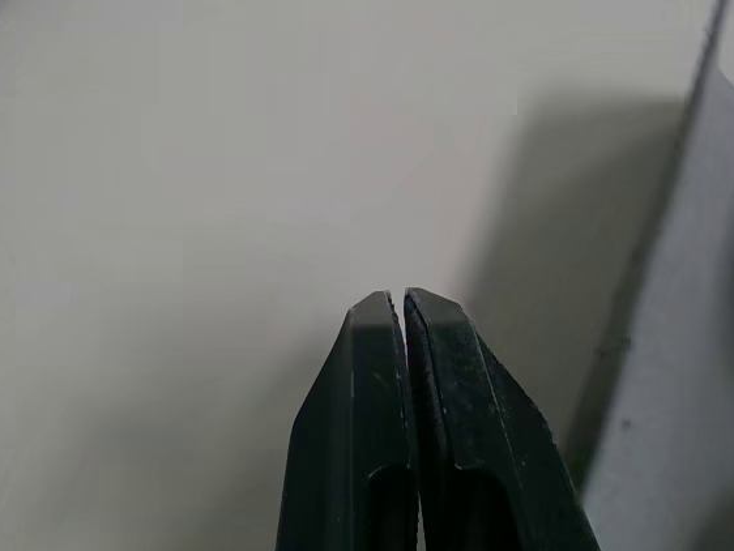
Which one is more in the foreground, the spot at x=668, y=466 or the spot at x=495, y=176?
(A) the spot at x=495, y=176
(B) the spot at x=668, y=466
B
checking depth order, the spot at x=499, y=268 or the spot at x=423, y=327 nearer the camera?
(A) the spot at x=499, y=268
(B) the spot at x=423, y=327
B
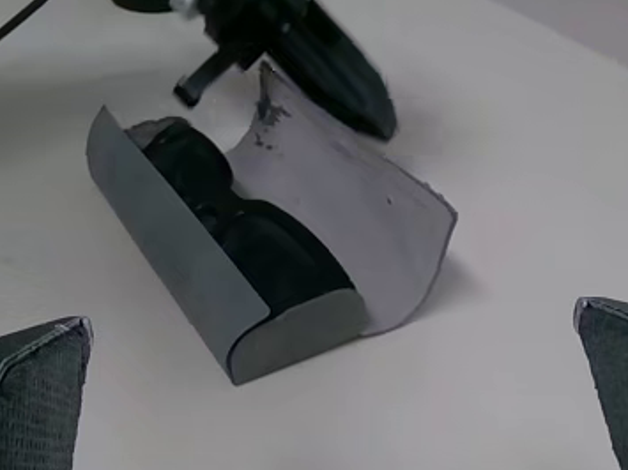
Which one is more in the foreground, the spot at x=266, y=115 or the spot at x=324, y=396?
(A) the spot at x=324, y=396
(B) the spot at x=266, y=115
A
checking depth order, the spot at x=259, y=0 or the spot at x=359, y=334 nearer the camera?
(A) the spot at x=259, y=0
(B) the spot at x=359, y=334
B
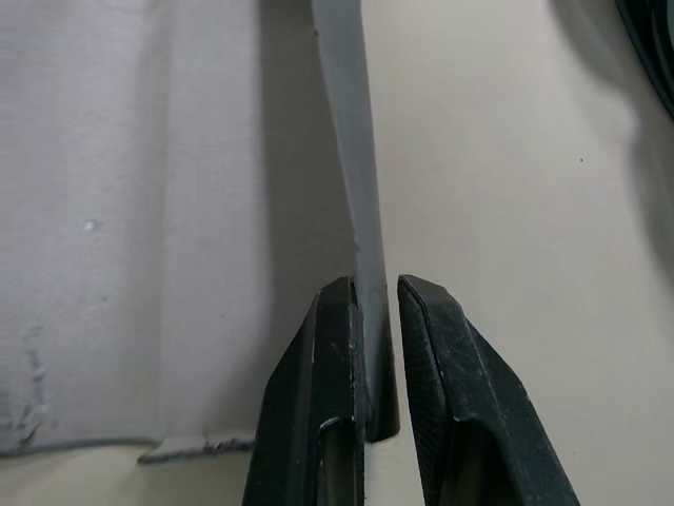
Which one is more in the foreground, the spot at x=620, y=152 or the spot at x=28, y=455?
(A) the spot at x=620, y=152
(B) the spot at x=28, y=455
B
